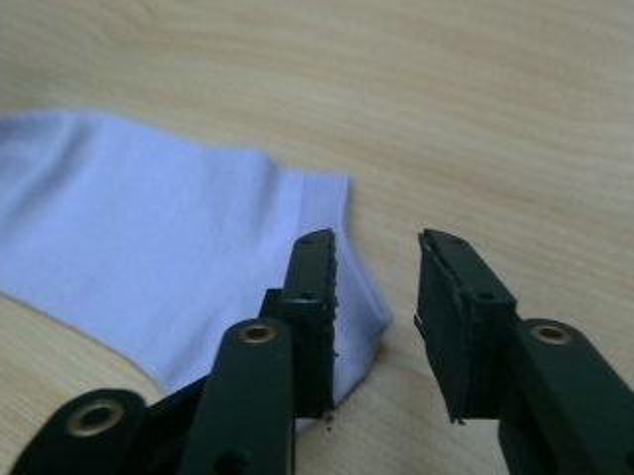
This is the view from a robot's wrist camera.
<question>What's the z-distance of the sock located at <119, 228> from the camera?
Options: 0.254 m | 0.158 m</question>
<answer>0.158 m</answer>
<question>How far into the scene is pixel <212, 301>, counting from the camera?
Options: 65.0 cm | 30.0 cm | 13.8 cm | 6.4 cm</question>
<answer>13.8 cm</answer>
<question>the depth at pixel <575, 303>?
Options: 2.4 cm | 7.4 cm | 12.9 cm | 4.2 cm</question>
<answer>12.9 cm</answer>
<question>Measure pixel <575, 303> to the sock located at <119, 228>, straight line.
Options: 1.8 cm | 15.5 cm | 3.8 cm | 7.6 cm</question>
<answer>15.5 cm</answer>
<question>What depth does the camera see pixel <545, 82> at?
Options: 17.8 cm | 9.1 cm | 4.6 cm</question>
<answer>17.8 cm</answer>
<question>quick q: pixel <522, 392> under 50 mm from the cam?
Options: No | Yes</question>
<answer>No</answer>
